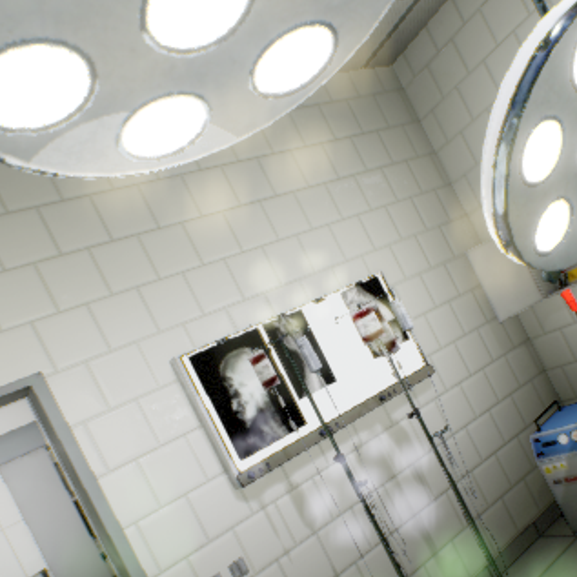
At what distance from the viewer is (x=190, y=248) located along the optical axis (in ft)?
10.3

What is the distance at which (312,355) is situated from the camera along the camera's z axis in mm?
2344

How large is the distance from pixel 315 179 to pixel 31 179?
5.17ft

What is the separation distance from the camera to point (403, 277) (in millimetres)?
3722

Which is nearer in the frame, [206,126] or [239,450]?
[206,126]

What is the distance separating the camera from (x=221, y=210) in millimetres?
3305

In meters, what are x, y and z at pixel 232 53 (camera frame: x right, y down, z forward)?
(-0.07, -0.29, 0.81)

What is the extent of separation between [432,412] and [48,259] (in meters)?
2.25

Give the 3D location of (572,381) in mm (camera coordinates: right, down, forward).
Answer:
(1979, 656, 3858)

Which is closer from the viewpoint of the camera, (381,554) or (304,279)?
(381,554)

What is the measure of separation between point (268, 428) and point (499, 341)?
1.92 metres

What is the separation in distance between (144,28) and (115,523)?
2258 mm

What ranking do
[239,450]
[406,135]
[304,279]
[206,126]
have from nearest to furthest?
[206,126] → [239,450] → [304,279] → [406,135]

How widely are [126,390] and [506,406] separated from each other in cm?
245

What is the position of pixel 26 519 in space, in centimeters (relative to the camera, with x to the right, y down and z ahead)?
(-227, 204, 499)

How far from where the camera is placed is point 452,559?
10.2 feet

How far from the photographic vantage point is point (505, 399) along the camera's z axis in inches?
147

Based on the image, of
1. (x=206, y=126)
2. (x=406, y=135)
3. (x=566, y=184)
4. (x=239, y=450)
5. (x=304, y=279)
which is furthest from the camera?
(x=406, y=135)

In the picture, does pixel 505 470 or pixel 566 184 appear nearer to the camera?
pixel 566 184

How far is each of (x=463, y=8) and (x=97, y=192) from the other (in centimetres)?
250

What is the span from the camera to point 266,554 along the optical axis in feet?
8.78

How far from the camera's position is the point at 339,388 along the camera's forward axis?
122 inches

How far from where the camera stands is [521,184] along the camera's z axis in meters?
1.25
